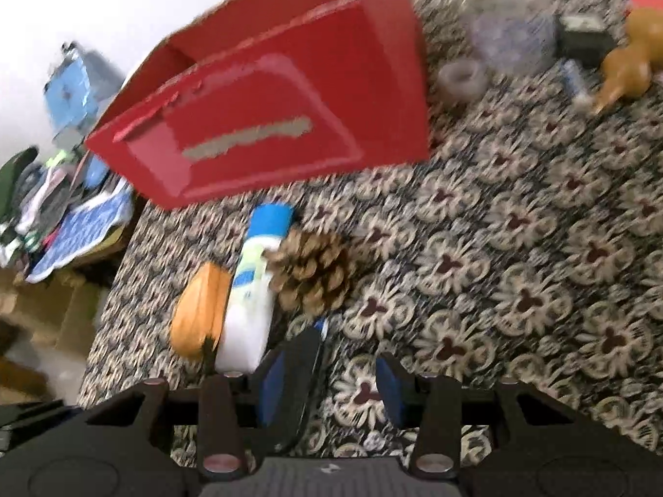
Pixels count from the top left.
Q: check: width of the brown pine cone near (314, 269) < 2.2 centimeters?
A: nope
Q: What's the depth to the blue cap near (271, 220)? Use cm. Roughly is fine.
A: 25 centimeters
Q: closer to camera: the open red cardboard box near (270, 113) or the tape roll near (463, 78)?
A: the open red cardboard box
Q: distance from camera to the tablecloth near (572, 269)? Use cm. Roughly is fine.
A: 16 centimeters
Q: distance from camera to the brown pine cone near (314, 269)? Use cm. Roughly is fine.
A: 20 centimeters
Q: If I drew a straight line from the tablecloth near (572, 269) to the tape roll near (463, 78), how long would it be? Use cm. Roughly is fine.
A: 19 centimeters
